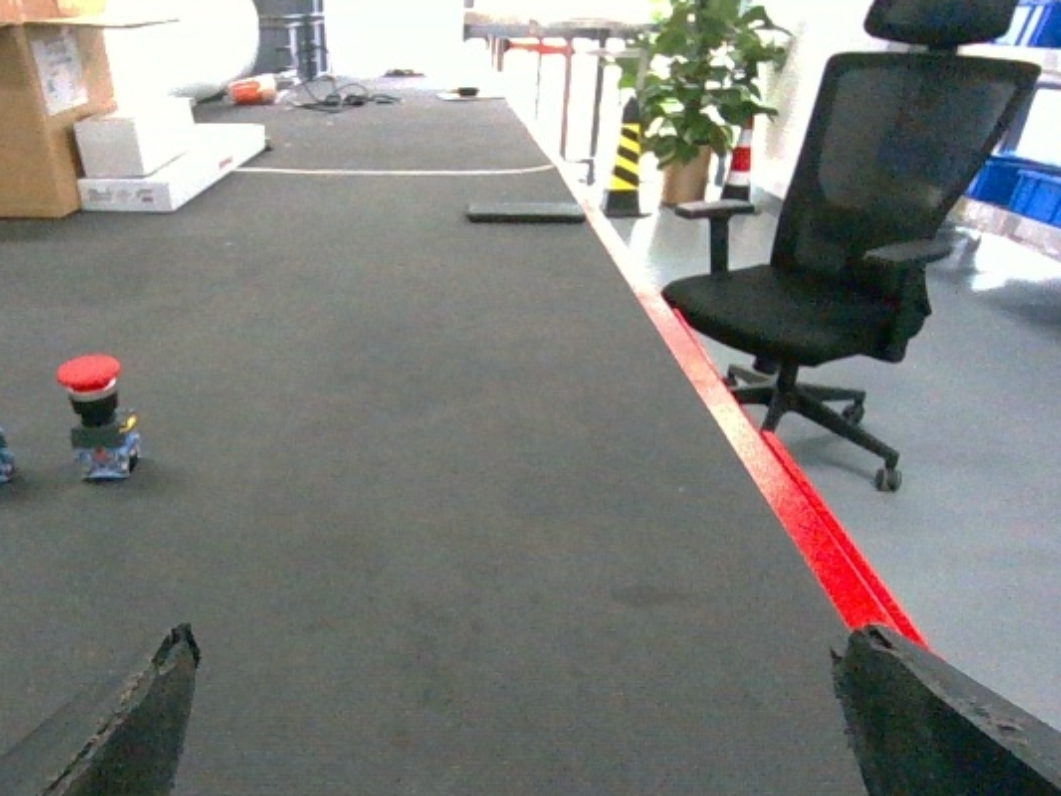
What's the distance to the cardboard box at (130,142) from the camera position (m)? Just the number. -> 1.121
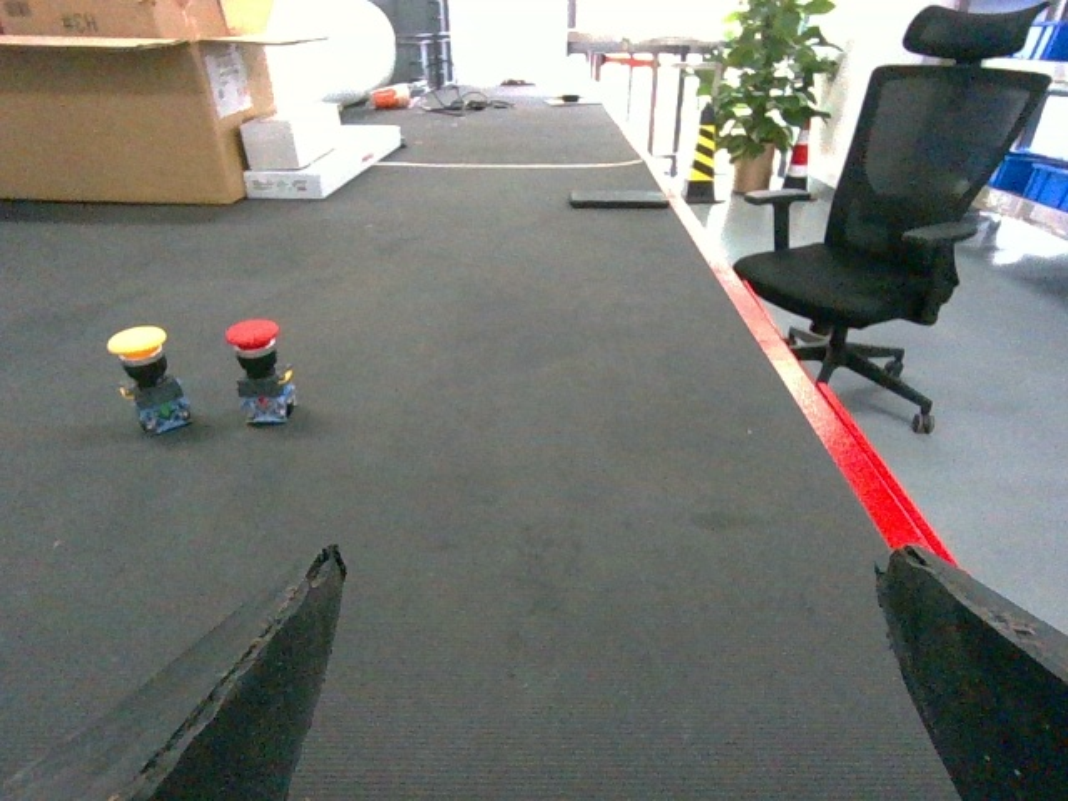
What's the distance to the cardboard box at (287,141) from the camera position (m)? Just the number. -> 1.123
